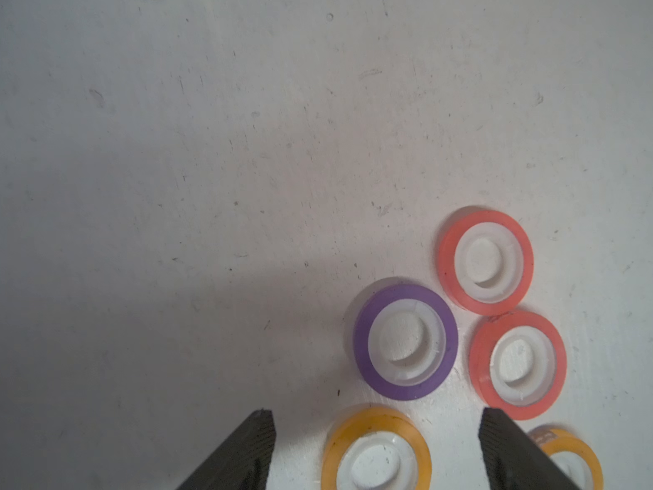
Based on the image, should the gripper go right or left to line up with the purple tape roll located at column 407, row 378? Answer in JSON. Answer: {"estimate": "right"}
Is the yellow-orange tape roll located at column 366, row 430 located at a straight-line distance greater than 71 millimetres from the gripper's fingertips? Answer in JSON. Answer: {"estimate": false}
